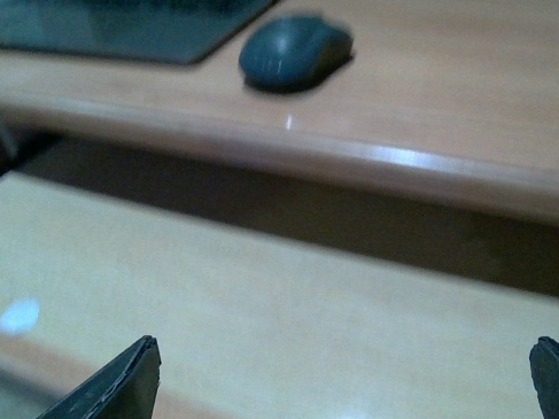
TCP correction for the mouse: left by 1.7 centimetres, then up by 3.3 centimetres
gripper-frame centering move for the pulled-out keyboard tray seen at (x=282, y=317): left by 2.1 centimetres, then down by 9.7 centimetres
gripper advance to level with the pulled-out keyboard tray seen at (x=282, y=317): 13.6 centimetres
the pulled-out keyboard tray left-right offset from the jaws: left by 2.1 centimetres
